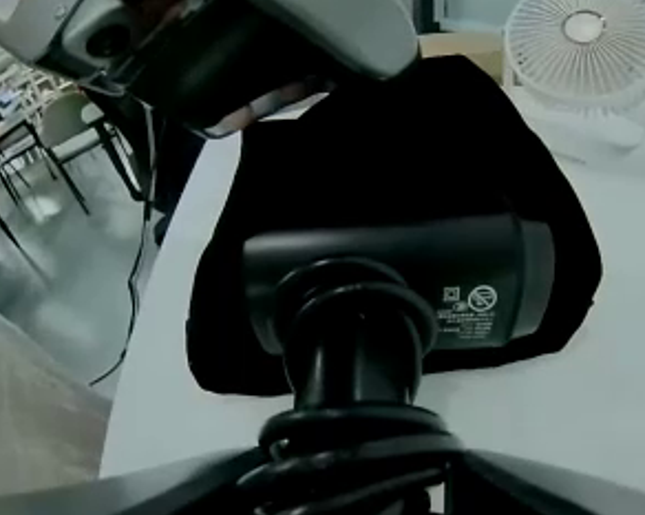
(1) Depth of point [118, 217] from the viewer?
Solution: 1.981 metres
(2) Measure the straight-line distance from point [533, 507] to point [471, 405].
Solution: 0.076 metres
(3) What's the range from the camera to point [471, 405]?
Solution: 0.128 metres
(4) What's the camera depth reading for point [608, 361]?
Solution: 0.126 metres
